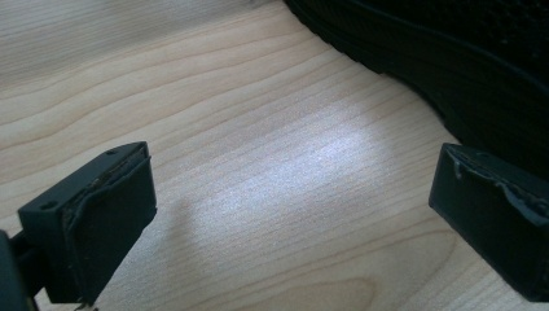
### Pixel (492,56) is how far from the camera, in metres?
0.100 metres

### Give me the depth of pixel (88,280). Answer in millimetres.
61 millimetres

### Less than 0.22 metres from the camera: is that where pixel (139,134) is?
yes

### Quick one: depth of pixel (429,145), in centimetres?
12.8 centimetres

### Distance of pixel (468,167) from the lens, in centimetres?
7.4 centimetres

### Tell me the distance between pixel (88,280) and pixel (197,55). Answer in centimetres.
11.5 centimetres

